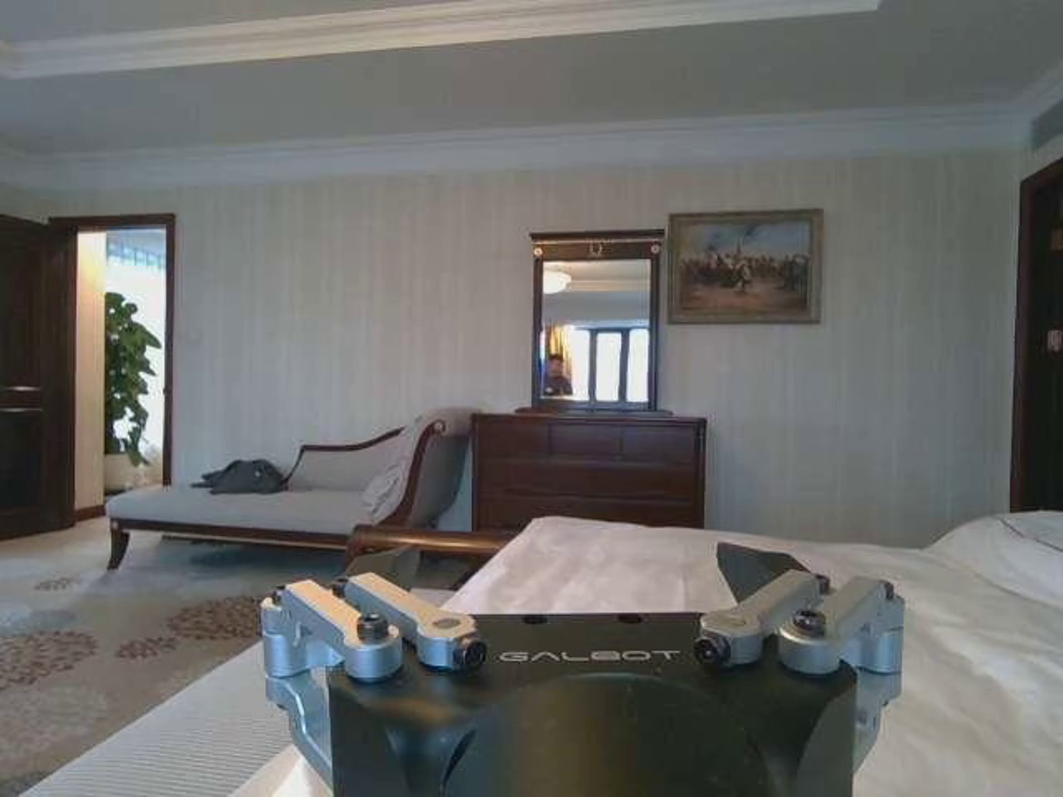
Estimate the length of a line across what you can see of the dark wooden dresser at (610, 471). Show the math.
Actual size ≈ 107.4 cm
Endpoints: (474, 471), (703, 471)
Size in the image = 703 - 474 = 229 px
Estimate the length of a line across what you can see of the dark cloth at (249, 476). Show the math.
Actual size ≈ 44.1 cm
Endpoints: (201, 478), (281, 475)
Size in the image = sqrt((281 - 201)^2 + (478 - 475)^2) = 80 px
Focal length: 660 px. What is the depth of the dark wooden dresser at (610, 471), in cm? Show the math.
Distance = focal length * actual size / size in the image = 660 * 107.4 / 229 = 309.5 cm
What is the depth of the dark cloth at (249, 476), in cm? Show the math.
Distance = focal length * actual size / size in the image = 660 * 44.1 / 80 = 363.8 cm
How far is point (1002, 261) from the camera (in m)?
3.148
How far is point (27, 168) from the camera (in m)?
4.038
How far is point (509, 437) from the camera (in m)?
3.130
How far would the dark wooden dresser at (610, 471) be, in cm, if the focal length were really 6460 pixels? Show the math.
Distance = focal length * actual size / size in the image = 6460 * 107.4 / 229 = 3029.7 cm
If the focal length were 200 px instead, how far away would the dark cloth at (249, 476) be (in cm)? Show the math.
Distance = focal length * actual size / size in the image = 200 * 44.1 / 80 = 110.2 cm
